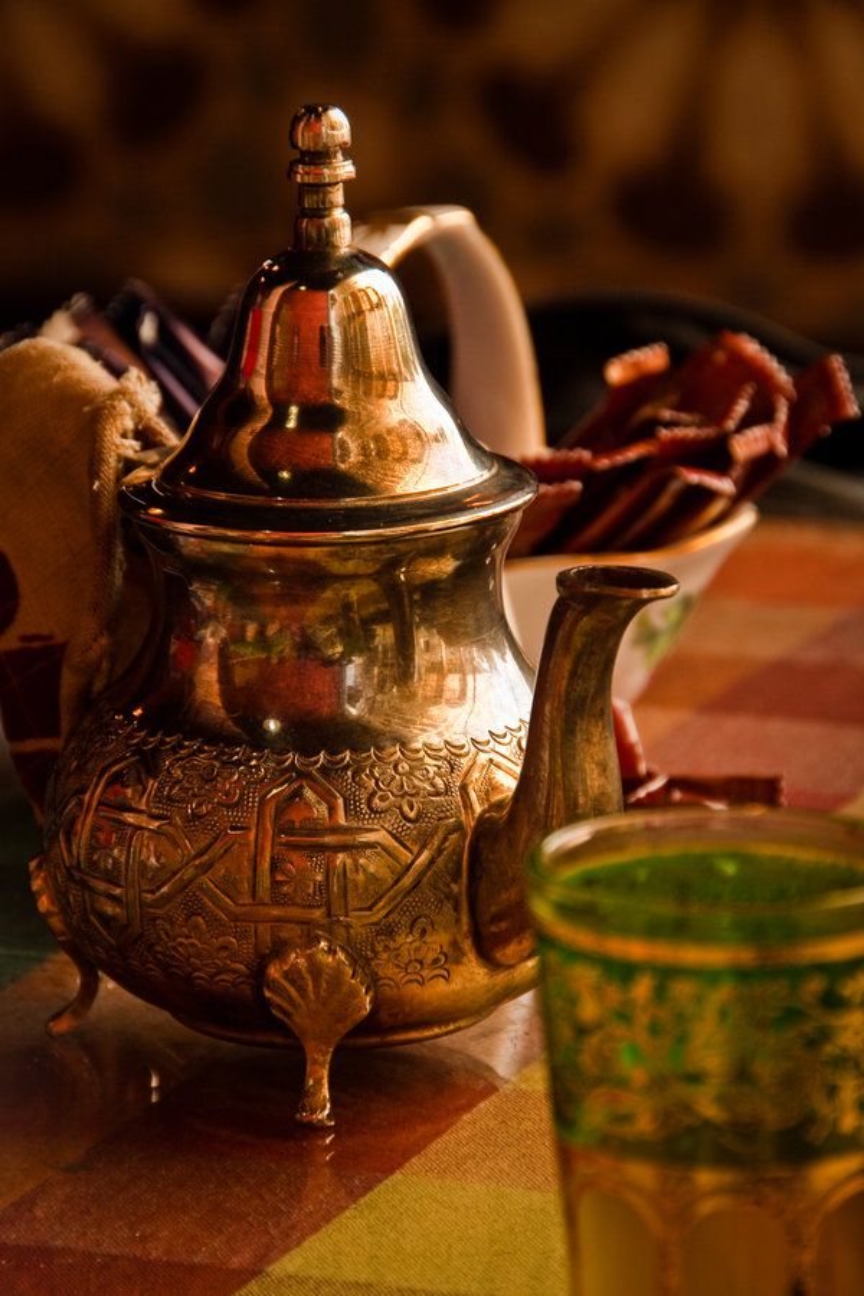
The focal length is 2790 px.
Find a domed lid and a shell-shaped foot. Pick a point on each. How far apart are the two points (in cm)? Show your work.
Domed lid: pixel (324, 395), depth ~ 55.5 cm
Shell-shaped foot: pixel (317, 1011), depth ~ 55.0 cm
Offset in the image plane ~ 12.2 cm
Depth offset = 55.5 - 55.0 = 0.5 cm
Distance = sqrt(offset in the image plane**2 + depth offset**2) = sqrt(12.2**2 + 0.5**2) = 12.2 cm
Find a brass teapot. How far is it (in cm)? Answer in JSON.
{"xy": [329, 690], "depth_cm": 55.9}
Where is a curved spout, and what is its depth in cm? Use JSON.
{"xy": [560, 745], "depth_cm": 54.7}
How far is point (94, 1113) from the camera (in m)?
0.571
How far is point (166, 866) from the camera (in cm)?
55.6
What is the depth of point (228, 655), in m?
0.564
